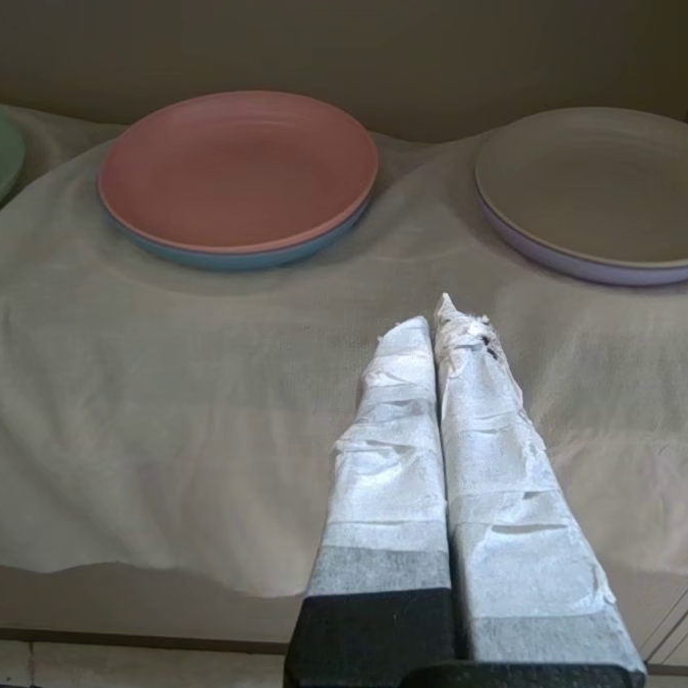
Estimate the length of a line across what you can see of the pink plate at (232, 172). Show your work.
Real size ≈ 19.2 cm
Edge pixels: (100, 172), (376, 172)
Size in pixels = 376 - 100 = 276 px
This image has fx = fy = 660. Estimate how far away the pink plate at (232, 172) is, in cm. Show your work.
Depth = focal length × real size / size in pixels = 660 × 19.2 / 276 = 45.9 cm
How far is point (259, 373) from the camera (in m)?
0.41
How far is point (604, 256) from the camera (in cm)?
42.0
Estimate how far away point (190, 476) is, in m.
0.46
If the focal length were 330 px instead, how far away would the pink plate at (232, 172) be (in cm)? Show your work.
Depth = focal length × real size / size in pixels = 330 × 19.2 / 276 = 23.0 cm
